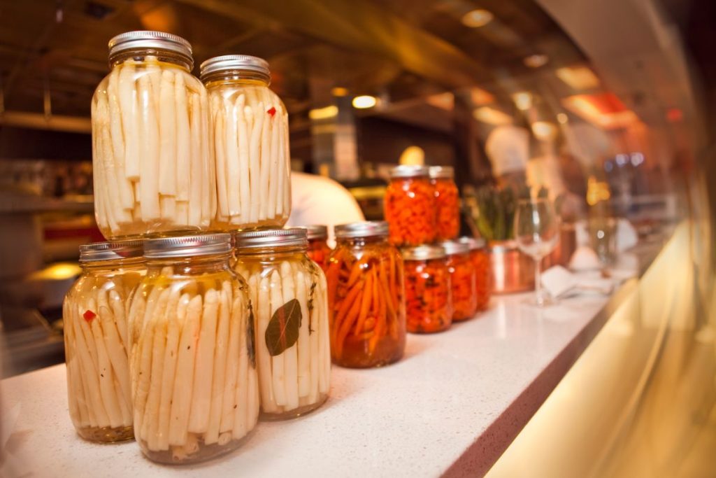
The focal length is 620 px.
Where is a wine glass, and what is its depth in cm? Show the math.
Location: (536, 238)
Opposite edges: (535, 199), (540, 305)
Span in the image = √((540 − 535)² + (305 − 199)²) = 106 px
Physical span ≈ 23.3 cm
Depth = focal length × physical span / span in the image = 620 × 23.3 / 106 = 136.3 cm
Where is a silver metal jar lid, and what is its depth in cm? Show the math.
Location: (187, 245)
Opposite edges: (144, 249), (230, 242)
Span in the image = √((230 − 144)² + (249 − 242)²) = 86 px
Physical span ≈ 8.6 cm
Depth = focal length × physical span / span in the image = 620 × 8.6 / 86 = 62.0 cm
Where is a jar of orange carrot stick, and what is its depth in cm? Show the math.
Location: (365, 297)
Opposite edges: (362, 222), (368, 366)
Span in the image = √((368 − 362)² + (366 − 222)²) = 144 px
Physical span ≈ 21.0 cm
Depth = focal length × physical span / span in the image = 620 × 21.0 / 144 = 90.4 cm
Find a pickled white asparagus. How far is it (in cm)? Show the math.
Location: (152, 150)
Opposite edges: (147, 57), (156, 232)
Span in the image = √((156 − 147)² + (232 − 57)²) = 175 px
Physical span ≈ 18.2 cm
Depth = focal length × physical span / span in the image = 620 × 18.2 / 175 = 64.5 cm
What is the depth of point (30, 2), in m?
1.776
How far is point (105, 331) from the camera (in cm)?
67.7
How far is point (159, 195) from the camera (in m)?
0.643
